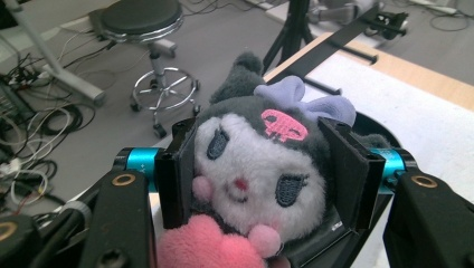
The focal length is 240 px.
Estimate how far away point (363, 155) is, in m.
0.077
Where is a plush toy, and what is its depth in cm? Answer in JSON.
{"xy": [262, 182], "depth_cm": 8.5}
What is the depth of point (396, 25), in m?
1.543
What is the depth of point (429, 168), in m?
0.354
